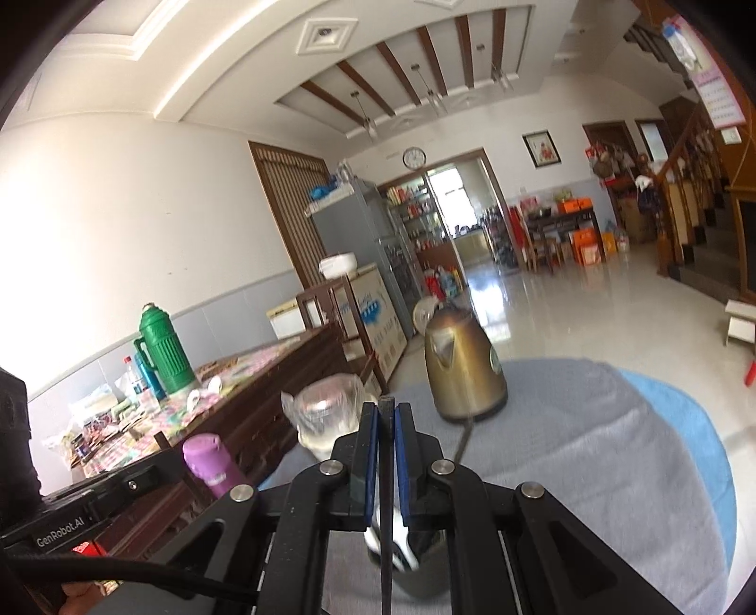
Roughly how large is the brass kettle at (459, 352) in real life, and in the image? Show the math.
True size ~ 22.2 cm
Endpoints: (446, 304), (477, 418)
Size in pixels = sqrt((477 - 446)**2 + (418 - 304)**2) = 118 px
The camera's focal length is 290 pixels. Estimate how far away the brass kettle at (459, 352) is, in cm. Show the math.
Distance = focal length * true size / size in pixels = 290 * 22.2 / 118 = 54.6 cm
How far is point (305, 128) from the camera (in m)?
2.678
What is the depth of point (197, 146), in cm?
159.8
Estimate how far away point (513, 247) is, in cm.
397.7
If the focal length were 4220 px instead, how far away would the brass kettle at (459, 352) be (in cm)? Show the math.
Distance = focal length * true size / size in pixels = 4220 * 22.2 / 118 = 793.9 cm
